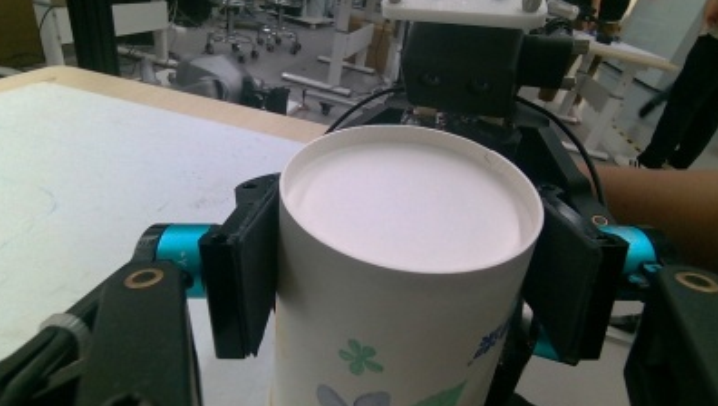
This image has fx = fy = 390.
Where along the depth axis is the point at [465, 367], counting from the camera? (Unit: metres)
0.069 m
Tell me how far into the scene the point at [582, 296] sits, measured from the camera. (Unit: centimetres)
7.1 cm
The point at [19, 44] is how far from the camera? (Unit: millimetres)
2037 mm
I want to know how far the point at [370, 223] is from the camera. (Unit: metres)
0.070 m
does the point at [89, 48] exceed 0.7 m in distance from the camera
Yes
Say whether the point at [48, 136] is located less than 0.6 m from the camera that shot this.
Yes
